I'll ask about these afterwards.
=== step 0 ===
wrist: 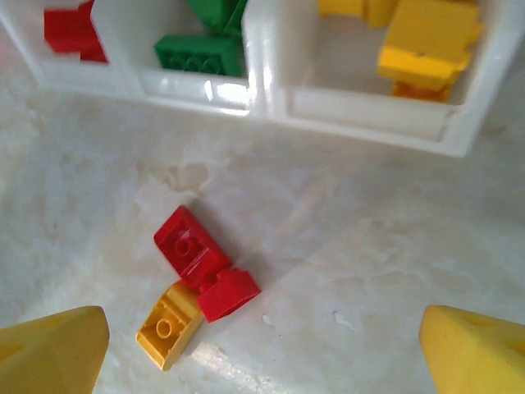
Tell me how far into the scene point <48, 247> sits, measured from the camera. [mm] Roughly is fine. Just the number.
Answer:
316
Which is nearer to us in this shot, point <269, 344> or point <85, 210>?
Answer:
point <269, 344>
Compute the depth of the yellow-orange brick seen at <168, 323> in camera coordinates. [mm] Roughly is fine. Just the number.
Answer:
234
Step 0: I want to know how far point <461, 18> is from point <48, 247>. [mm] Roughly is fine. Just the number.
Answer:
375
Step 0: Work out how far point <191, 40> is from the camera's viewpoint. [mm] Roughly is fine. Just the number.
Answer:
243
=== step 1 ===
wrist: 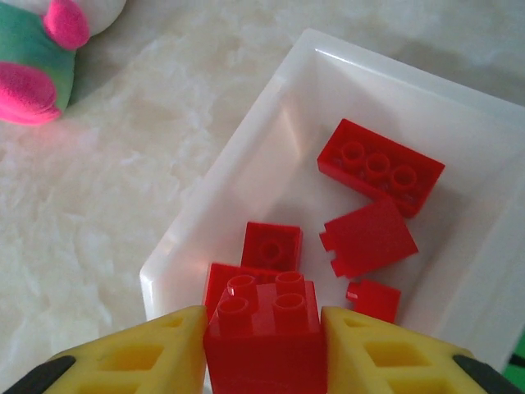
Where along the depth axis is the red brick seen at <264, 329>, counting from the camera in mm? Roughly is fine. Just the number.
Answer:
88
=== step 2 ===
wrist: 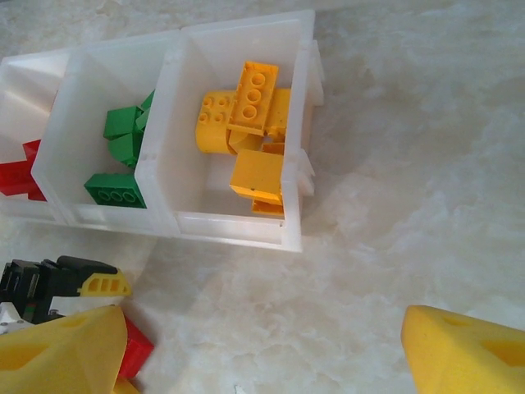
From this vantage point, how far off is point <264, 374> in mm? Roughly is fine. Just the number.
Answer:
258
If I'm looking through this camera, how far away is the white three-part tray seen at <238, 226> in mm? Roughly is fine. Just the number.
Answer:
254
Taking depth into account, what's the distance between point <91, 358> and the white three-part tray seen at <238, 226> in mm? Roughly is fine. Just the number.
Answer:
180
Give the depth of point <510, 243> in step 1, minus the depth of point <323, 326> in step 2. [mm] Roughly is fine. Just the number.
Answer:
-141
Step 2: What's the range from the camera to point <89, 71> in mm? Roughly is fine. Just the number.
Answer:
323
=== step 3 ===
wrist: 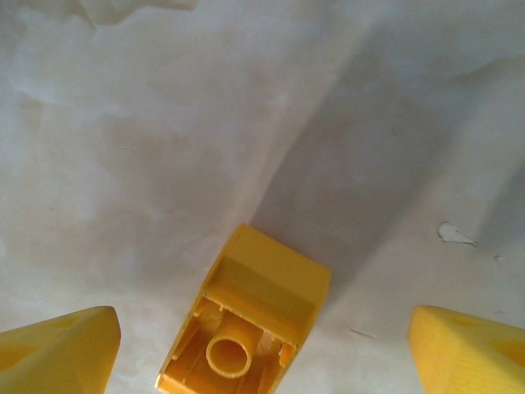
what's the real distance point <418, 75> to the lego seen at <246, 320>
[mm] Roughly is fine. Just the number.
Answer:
84
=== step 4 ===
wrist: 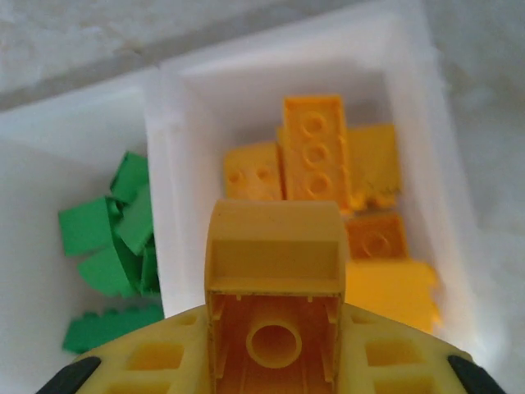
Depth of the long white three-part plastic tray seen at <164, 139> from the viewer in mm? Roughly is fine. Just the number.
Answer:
151
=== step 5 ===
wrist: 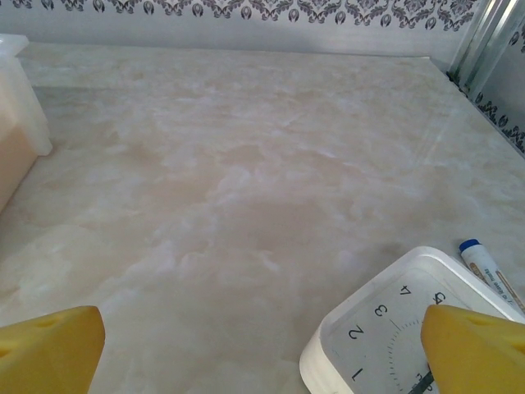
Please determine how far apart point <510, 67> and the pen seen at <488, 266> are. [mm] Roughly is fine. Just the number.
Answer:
331
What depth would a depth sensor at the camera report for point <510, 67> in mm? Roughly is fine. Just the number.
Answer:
391
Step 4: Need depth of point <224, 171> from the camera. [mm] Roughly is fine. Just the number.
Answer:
179
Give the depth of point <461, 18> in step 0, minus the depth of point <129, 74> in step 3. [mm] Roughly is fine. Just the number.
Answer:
54
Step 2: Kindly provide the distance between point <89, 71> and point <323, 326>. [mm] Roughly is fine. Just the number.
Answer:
327
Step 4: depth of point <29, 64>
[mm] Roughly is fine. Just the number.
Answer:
287
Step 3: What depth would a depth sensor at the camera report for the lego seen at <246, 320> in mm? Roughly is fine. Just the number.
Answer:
91
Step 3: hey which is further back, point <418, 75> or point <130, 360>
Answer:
point <130, 360>
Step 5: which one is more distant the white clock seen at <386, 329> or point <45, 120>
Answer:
point <45, 120>
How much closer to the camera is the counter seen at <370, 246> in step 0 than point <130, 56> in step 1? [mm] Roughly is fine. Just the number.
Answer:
72
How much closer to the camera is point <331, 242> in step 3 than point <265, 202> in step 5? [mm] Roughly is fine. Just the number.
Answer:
129
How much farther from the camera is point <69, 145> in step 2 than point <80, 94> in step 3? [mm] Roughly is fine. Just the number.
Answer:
196
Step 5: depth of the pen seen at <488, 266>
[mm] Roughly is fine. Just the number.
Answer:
191
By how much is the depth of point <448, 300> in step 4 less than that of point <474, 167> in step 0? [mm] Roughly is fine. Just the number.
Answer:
63
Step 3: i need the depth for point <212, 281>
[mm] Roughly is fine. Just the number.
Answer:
89
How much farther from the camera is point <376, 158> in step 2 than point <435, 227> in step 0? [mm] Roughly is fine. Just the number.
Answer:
75
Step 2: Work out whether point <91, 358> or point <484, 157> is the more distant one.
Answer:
point <484, 157>
